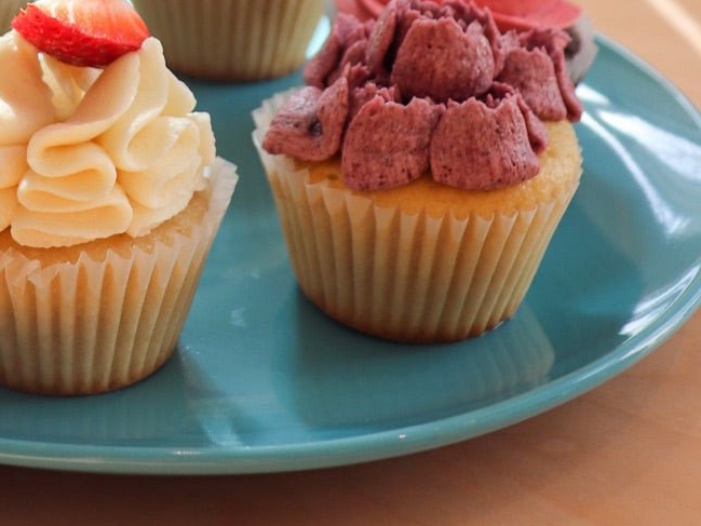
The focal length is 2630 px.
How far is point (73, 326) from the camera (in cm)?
53.4
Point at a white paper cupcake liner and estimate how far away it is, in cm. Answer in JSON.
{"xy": [59, 297], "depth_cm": 53.6}
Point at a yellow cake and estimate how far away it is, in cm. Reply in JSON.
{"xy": [417, 194], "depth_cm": 56.6}
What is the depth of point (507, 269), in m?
0.561
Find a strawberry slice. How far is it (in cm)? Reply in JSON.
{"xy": [82, 25], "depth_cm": 54.3}
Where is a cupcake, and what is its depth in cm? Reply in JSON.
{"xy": [62, 200], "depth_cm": 53.7}
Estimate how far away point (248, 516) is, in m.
0.502
